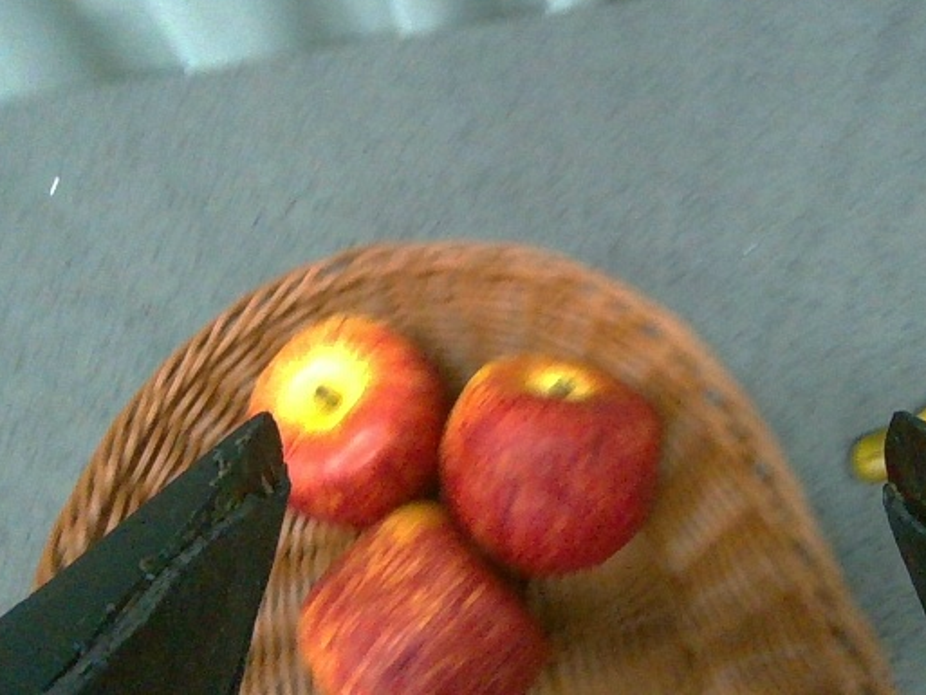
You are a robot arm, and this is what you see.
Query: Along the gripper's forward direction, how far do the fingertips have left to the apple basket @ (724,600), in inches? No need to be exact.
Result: Around 3in forward.
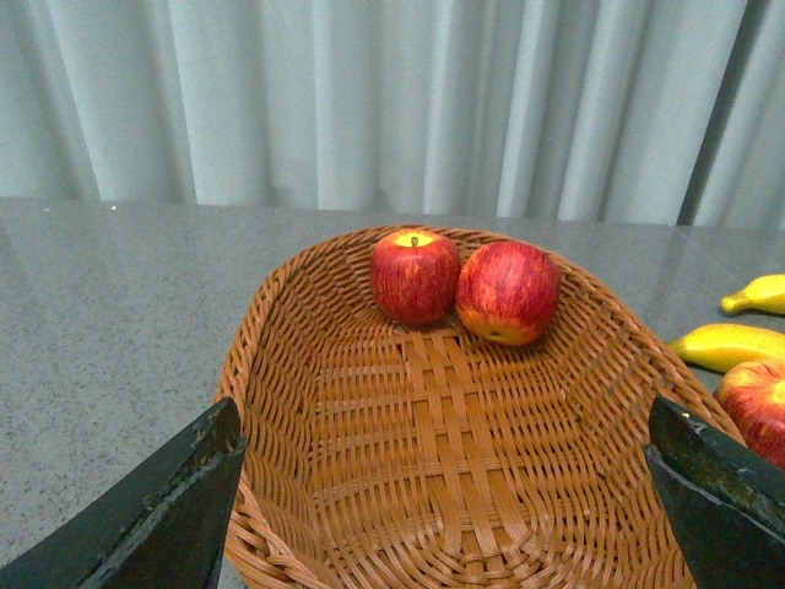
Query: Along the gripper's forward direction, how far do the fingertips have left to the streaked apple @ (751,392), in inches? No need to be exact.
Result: Around 5in forward.
